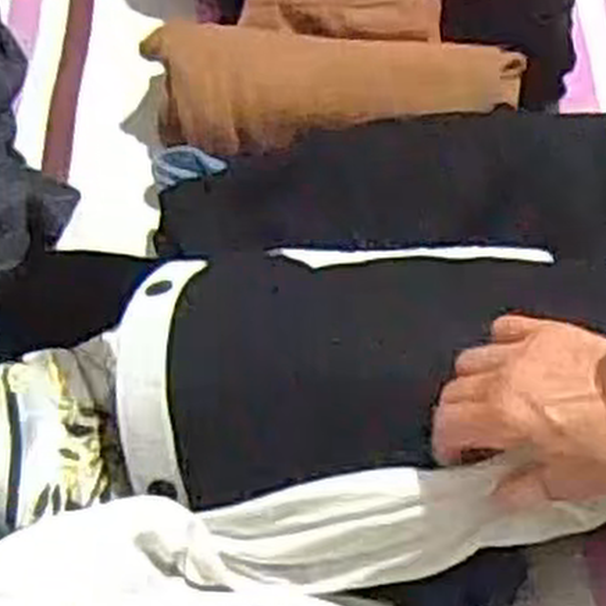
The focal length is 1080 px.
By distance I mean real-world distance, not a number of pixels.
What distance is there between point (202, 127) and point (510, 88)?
9.04 inches

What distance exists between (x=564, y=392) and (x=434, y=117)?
13.12 inches

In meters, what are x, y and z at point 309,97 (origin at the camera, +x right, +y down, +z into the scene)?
(0.004, -0.152, 0.784)

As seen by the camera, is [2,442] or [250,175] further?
[250,175]

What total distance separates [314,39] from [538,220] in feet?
0.714

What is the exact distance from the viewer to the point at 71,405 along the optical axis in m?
0.644

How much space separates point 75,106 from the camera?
85.1cm

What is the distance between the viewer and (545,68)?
0.843 metres

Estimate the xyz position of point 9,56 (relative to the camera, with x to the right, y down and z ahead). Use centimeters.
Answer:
(-24.2, -20.3, 87.4)

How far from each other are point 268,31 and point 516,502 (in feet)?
1.406

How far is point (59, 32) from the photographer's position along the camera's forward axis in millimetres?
893

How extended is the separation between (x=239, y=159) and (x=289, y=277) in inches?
7.30

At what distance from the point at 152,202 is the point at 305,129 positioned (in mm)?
133

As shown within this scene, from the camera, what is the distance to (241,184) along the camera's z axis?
0.778 metres

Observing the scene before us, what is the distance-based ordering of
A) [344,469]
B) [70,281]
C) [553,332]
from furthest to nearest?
1. [70,281]
2. [344,469]
3. [553,332]

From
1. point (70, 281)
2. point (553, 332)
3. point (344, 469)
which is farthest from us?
point (70, 281)

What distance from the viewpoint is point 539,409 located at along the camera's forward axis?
0.501 m

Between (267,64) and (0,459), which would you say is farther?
(267,64)

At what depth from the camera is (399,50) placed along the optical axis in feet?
2.643

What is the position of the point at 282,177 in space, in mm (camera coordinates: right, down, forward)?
(-15, -92, 781)

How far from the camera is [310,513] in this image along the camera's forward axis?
57.7 cm

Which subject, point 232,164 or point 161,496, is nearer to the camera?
point 161,496

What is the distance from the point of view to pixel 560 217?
787mm
